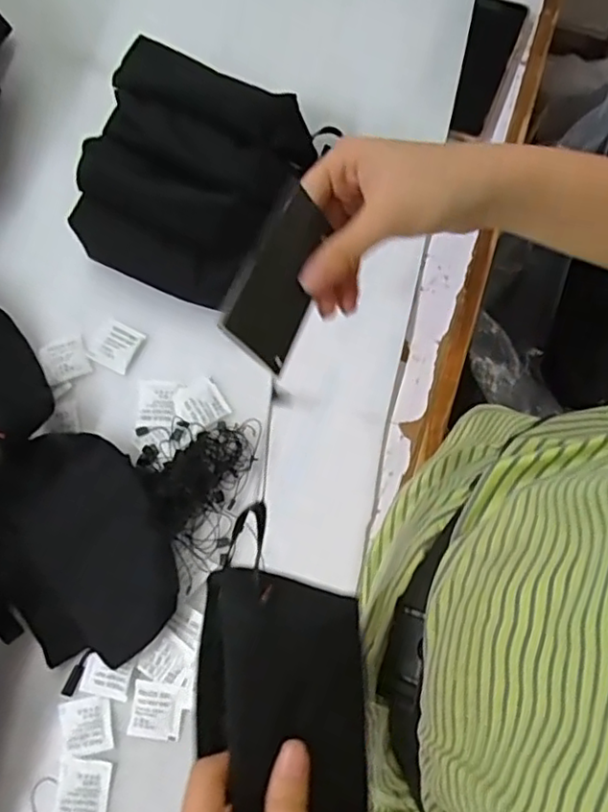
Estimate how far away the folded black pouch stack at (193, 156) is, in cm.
56.5
